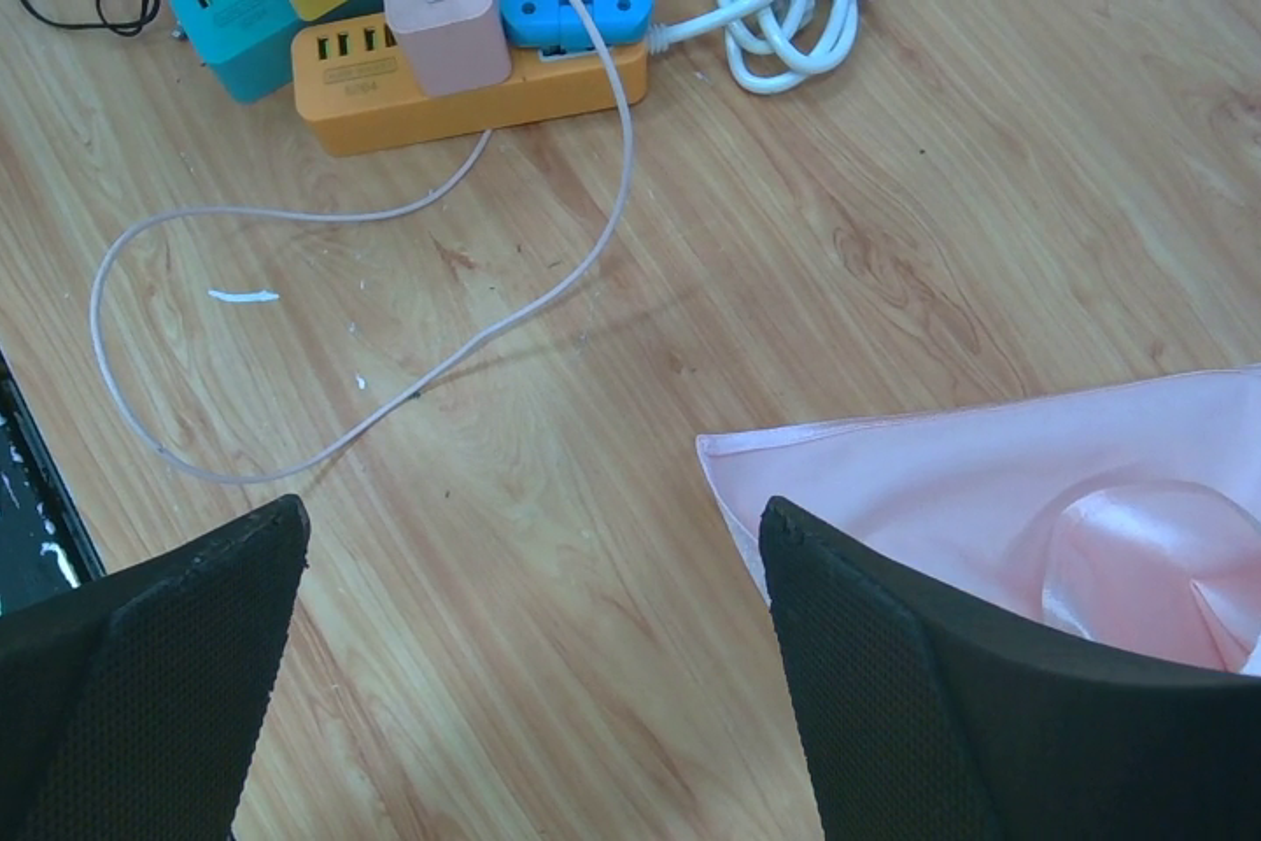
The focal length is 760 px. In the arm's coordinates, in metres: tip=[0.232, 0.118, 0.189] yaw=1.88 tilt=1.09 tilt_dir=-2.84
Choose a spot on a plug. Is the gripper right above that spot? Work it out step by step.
Plug: pixel (443, 35)
Going straight down, the gripper lands at: (547, 555)
Gap right in the picture: about -0.040 m
Gap up in the picture: about 0.197 m
Picture right, in the arm's axes = (cos(yaw), sin(yaw)) = (cos(1.88), sin(1.88)) = (-0.304, 0.953)
Picture up, in the arm's axes = (-sin(yaw), cos(yaw)) = (-0.953, -0.304)
Move = gap right * picture right + gap up * picture up = -0.040 * (-0.304, 0.953) + 0.197 * (-0.953, -0.304) = (-0.176, -0.098) m
Target = tip + move = (0.232, 0.118) + (-0.176, -0.098) = (0.056, 0.020) m
Length of the move = sqrt((-0.176)^2 + (-0.098)^2) = 0.201 m
Lined up (within 0.02 m)? 0.201 >= 0.02, so no
